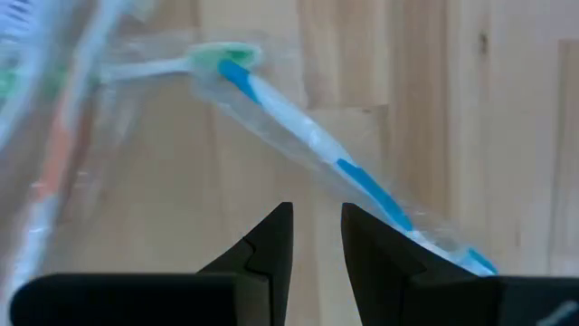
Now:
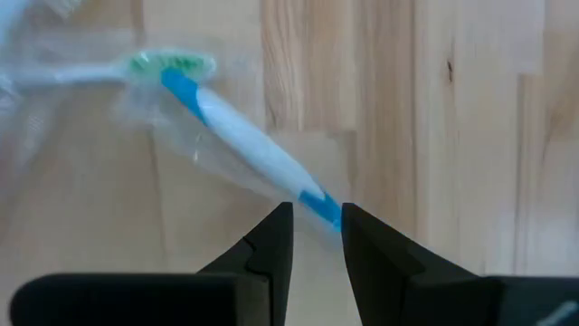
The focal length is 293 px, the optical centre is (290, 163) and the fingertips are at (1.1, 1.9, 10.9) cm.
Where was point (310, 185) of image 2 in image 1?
[346, 155]
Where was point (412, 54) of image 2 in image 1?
[444, 30]
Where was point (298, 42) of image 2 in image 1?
[333, 27]
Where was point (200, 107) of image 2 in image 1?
[252, 90]
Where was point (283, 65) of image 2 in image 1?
[320, 49]
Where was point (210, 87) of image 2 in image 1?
[258, 73]
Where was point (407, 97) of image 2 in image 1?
[438, 71]
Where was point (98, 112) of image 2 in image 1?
[172, 99]
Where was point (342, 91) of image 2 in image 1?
[374, 69]
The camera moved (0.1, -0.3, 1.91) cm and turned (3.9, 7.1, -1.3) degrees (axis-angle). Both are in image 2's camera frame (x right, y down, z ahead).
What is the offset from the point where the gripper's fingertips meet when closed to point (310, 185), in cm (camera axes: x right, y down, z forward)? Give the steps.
Match in image 1: (346, 155)
Lens distortion: small
Corrected for the turn = (346, 155) rotated by (-3.9, -7.1, 1.3) degrees = (309, 176)
Disparity in y = 176 - 185 = -9 px, too small to triangulate
Estimated depth ≈ 11.8 cm
Right of the camera = (x - centre x) · depth / focal length = (310 - 290) · 11.8 / 293 = 0.8 cm
Down from the camera = (y - centre y) · depth / focal length = (185 - 163) · 11.8 / 293 = 0.9 cm
From the fingertips = (right, down, depth) - fingertips = (0.8, 0.9, 11.8) - (1.1, 1.9, 10.9) = (-0.3, -1.0, 0.9) cm
Would closing now pinch that exact spot? maybe
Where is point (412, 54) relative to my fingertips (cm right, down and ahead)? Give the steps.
Match in image 1: (444, 30)
Lens distortion: small
Corrected for the turn = (444, 30) rotated by (-3.9, -7.1, 1.3) degrees = (399, 63)
Disparity in x = 399 - 412 = -13 px
Pixels from centre = 399 - 290 = 109 px
Depth = (focal length · move right - pixels from centre · move ahead) / disparity = (293 · 0.1 - 109 · 1.91) / (-13) = (29.3 - 208.19) / (-13) = -178.89 / (-13) = 13.8 cm
Right of the camera = (x - centre x) · depth / focal length = (412 - 290) · 13.8 / 293 = 5.7 cm
Down from the camera = (y - centre y) · depth / focal length = (54 - 163) · 13.8 / 293 = -5.1 cm
From the fingertips = (right, down, depth) - fingertips = (5.7, -5.1, 13.8) - (1.1, 1.9, 10.9) = (4.6, -7.0, 2.9) cm
Would closing now pinch that exact spot? no
